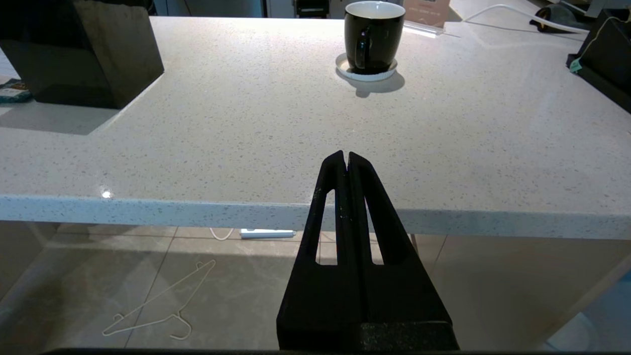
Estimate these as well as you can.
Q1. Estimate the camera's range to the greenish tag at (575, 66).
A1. Its depth is about 54.9 centimetres.

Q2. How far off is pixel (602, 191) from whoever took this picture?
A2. Looks like 34.2 centimetres.

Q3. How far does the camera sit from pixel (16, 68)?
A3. Estimated at 43.6 centimetres.

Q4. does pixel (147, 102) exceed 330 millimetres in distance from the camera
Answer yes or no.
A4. yes

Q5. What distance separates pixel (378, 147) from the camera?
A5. About 39.8 centimetres from the camera.

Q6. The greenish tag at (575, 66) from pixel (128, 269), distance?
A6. 144.0 centimetres or so.

